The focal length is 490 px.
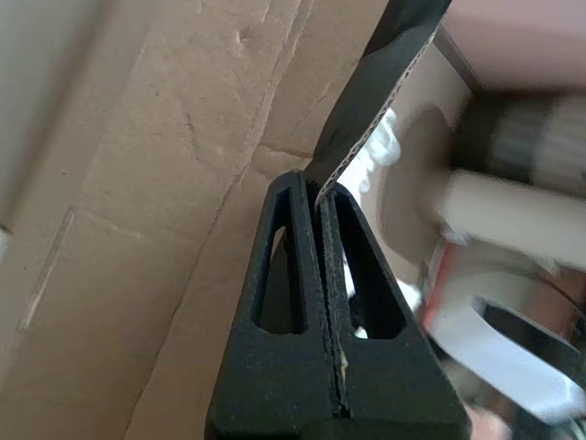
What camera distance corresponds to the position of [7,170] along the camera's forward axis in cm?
41.9

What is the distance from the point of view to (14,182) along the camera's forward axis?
0.42 meters

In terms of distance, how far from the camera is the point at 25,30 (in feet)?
1.32

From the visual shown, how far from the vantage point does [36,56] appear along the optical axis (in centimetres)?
41.0

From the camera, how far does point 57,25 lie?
411mm

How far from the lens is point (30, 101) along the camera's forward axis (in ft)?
1.36
